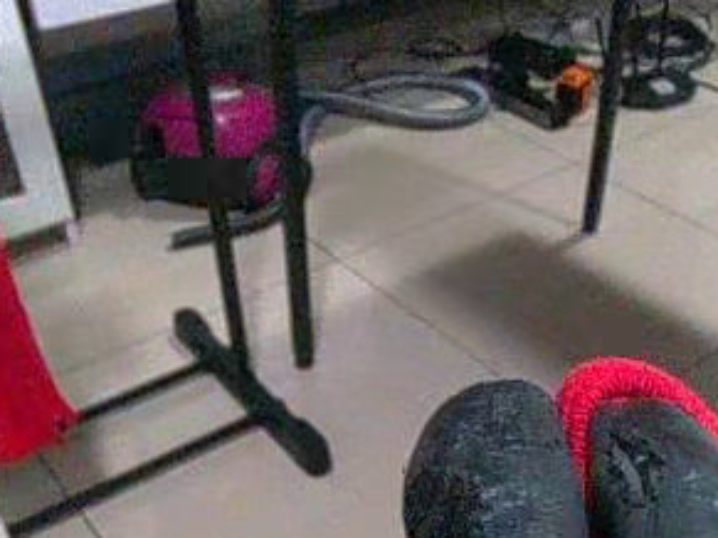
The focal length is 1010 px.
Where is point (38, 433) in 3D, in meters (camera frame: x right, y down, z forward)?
(-0.309, 0.162, 1.010)

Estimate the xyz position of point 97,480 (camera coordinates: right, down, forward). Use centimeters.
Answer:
(-29.8, 24.4, 117.9)

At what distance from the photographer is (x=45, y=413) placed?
39.55 inches

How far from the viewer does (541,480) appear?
0.070 meters

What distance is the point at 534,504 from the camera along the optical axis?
0.067 m

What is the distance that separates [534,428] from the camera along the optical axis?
78 mm

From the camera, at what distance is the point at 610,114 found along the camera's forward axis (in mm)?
1464

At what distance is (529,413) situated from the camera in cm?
8.1

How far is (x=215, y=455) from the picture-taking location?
120.3 cm

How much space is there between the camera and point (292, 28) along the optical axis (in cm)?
109.6

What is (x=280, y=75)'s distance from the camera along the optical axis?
1116mm

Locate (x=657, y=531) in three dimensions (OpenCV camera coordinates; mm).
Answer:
(21, 18, 66)
